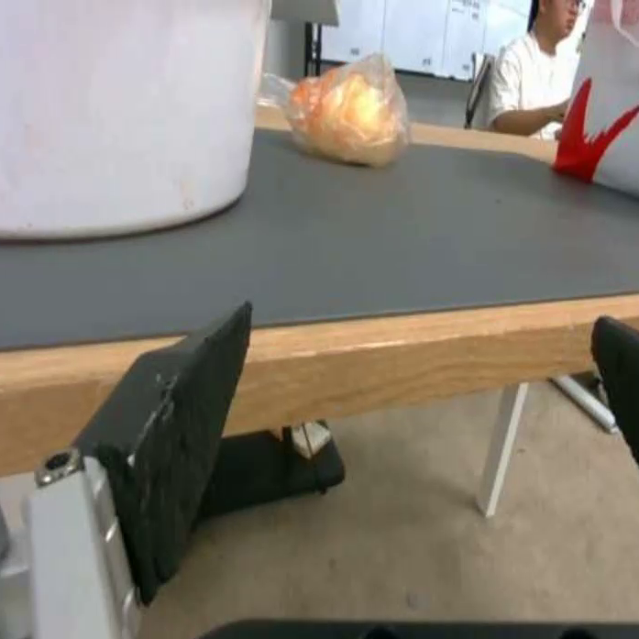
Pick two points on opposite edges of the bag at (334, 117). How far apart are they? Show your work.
Actual size ≈ 10.8 cm
Edges: (291, 126), (405, 104)
Size in the image = √((405 - 291)² + (126 - 104)²) = 116 px
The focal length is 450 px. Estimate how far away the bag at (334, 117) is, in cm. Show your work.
Distance from the camera = focal length × actual size / size in the image = 450 × 10.8 / 116 = 41.9 cm
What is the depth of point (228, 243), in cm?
22.2
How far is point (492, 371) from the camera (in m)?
0.207
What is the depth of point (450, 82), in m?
3.197
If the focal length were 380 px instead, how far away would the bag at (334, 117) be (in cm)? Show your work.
Distance from the camera = focal length × actual size / size in the image = 380 × 10.8 / 116 = 35.4 cm
